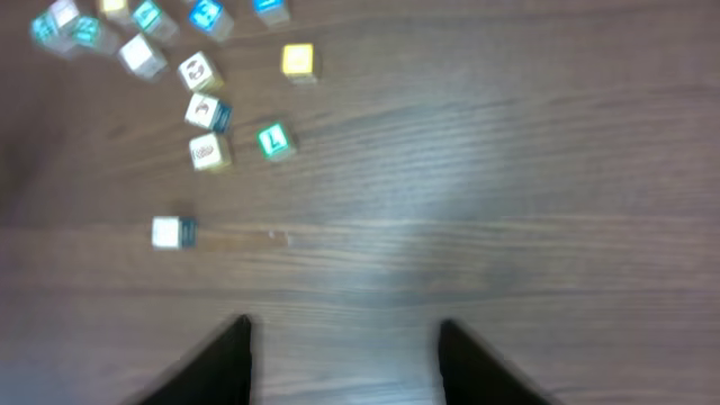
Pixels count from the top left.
Input: Picture this frame reflected across its horizontal center line. On which side of the lone white block near (170, 232), left or right, does the yellow block near (298, 59) land?
Output: right
Input: Looking from the camera, where would a wedge on the lone white block near (170, 232) stop it from drifting sideways into the yellow block near (298, 59), left or right?
Output: right
